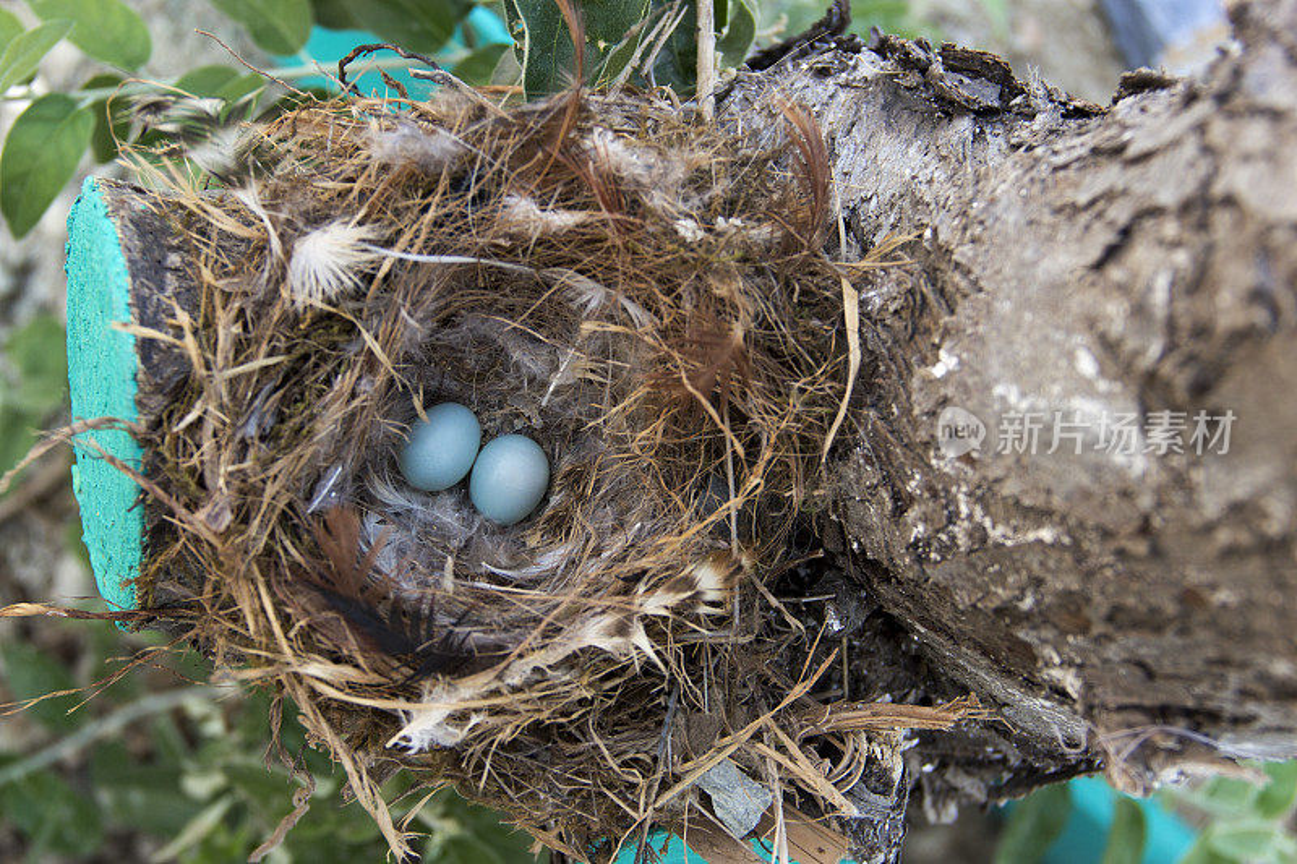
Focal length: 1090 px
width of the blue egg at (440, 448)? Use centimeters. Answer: 1.5 centimeters
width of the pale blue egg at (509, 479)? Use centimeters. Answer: 1.5 centimeters
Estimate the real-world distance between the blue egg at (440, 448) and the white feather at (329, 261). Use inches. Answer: 2.1 inches
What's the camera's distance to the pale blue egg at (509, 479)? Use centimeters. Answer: 22.2 centimeters
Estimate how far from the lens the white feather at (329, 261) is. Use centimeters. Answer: 17.7 centimeters
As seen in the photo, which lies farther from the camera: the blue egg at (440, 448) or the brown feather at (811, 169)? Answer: The blue egg
